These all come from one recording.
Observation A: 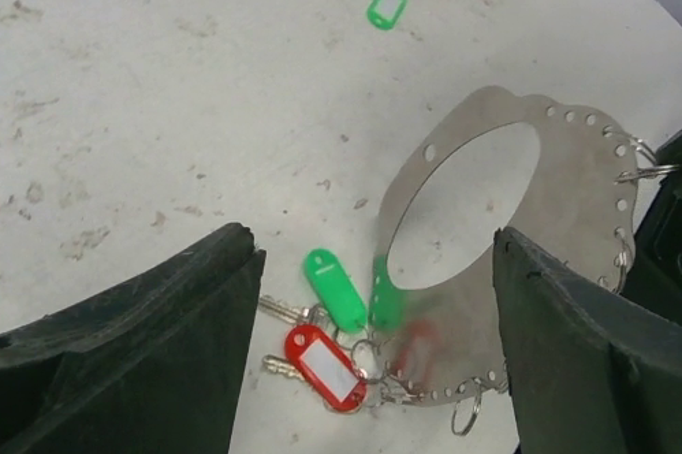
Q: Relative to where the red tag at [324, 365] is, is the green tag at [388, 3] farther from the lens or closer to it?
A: farther
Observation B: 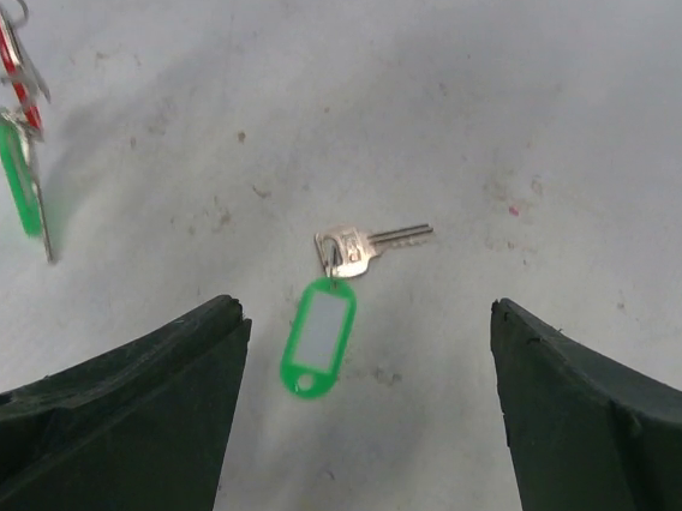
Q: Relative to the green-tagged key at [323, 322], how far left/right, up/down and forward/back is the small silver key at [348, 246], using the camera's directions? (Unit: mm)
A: right: 9, then up: 30, then forward: 15
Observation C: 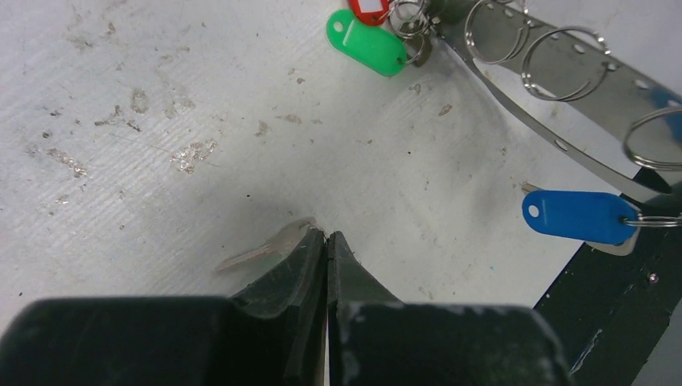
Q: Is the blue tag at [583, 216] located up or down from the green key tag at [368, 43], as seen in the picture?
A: down
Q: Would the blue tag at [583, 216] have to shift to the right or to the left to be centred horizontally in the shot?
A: left
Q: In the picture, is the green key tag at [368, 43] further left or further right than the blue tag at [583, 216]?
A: left
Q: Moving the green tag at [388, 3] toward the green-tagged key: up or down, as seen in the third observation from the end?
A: down
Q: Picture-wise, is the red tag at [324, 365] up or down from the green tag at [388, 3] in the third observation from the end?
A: down
